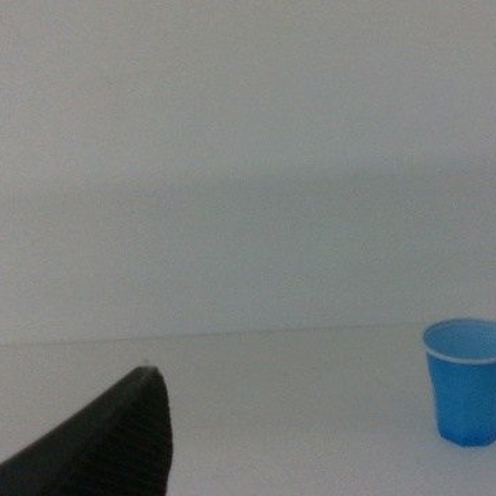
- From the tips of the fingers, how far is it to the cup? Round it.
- 15 inches
